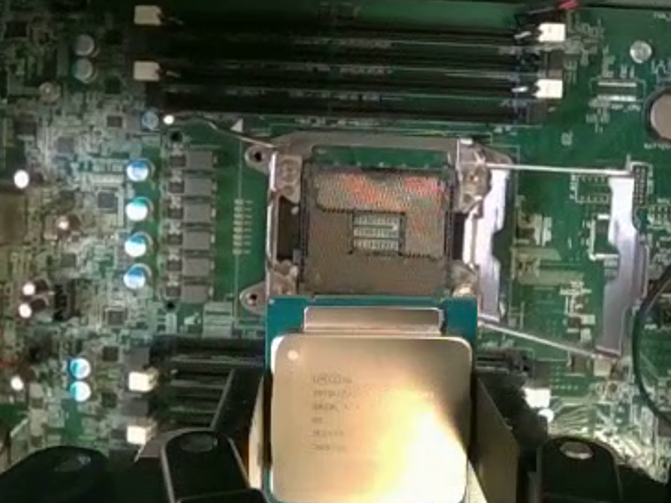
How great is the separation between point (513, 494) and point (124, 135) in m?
0.213

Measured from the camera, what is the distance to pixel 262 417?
0.459 ft

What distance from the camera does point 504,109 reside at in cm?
27.8

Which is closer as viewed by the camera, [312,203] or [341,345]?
[341,345]

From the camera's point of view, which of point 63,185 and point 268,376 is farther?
point 63,185

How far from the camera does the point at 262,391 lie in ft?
0.463

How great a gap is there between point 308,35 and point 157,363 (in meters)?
0.140

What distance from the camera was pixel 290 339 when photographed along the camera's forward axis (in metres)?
0.142

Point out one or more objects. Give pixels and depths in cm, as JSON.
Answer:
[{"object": "square socket", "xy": [375, 222], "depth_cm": 28.0}, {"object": "cpu", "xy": [365, 426], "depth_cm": 14.3}, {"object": "green motherboard", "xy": [78, 214], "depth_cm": 28.3}]

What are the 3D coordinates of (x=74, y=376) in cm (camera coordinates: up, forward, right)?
(-5.0, 29.1, -10.4)

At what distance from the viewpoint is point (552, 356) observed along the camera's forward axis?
0.295m

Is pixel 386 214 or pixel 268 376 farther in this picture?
pixel 386 214

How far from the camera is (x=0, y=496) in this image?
0.094 meters

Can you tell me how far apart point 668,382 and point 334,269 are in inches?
5.58

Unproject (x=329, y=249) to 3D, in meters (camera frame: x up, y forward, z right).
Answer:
(0.001, 0.281, -0.003)

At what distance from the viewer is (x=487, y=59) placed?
0.898ft

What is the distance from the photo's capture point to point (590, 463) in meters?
0.105
